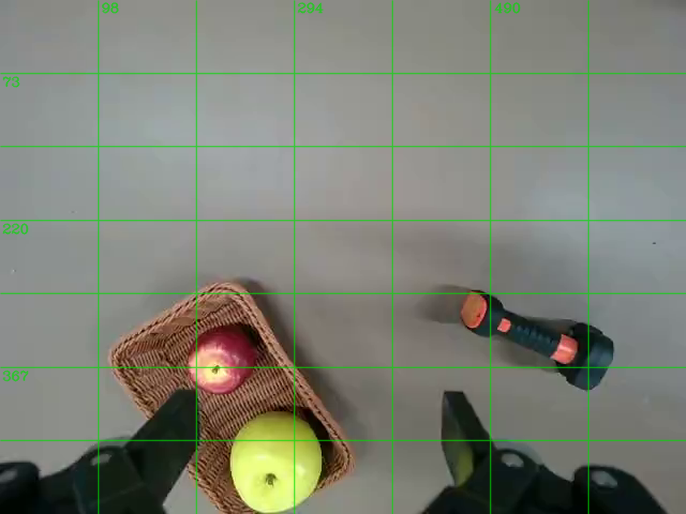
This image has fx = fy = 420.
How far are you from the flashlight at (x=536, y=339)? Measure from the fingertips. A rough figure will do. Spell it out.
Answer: four hundred seven millimetres
